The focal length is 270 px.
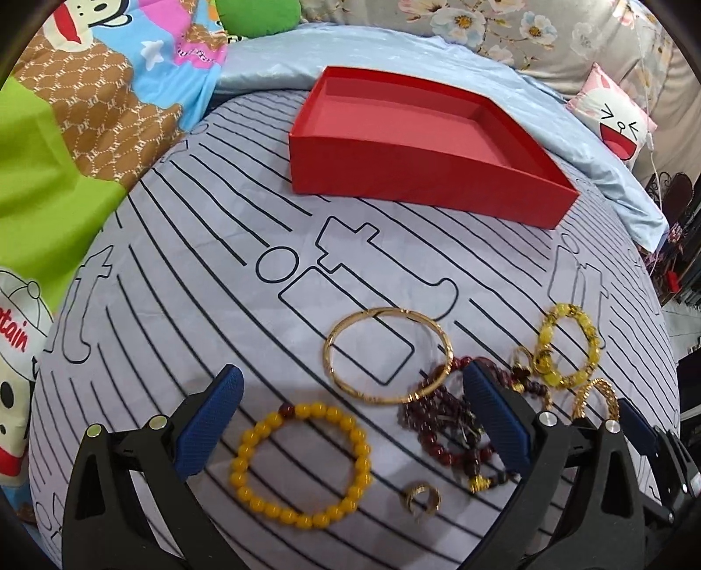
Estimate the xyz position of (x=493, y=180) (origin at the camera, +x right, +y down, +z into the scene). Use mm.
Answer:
(105, -76, 167)

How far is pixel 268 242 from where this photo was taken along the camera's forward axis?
0.164 m

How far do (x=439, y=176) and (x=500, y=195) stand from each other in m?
0.055

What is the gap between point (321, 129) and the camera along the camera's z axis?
24.9 centimetres

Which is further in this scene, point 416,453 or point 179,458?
point 416,453

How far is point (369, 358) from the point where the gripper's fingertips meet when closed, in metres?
0.010

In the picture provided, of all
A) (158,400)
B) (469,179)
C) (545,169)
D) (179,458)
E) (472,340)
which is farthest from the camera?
(545,169)

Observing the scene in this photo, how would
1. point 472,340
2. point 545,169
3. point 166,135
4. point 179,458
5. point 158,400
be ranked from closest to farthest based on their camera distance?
point 179,458 → point 158,400 → point 472,340 → point 545,169 → point 166,135

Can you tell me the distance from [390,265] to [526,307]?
0.330 feet

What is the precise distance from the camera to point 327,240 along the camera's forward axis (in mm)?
168

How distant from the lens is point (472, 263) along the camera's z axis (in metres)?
0.171

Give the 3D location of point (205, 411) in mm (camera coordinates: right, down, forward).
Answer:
(-50, 44, 76)

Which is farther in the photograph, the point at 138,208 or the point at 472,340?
the point at 138,208

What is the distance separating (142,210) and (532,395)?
0.317 meters

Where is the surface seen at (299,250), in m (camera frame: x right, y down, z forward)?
(-0.031, -0.021, 0.163)

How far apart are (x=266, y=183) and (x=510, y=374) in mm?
217

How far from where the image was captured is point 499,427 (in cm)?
7.3

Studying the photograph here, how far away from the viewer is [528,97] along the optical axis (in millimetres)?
483

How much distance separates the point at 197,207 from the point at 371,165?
13.3 centimetres

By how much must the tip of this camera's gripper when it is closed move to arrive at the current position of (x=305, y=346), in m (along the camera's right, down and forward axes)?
(-0.023, -0.004, 0.002)

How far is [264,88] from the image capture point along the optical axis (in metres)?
0.311

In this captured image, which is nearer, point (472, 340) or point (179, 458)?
point (179, 458)

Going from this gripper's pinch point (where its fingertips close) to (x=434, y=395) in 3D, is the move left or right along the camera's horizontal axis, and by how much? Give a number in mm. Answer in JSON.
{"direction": "right", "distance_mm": 40}

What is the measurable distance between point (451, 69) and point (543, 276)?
21.39 inches

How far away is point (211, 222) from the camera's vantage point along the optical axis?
17.0 centimetres

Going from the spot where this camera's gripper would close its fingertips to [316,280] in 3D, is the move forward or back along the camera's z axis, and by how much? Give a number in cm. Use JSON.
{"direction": "forward", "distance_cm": 2.2}

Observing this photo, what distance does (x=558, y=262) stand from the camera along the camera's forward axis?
0.184 m
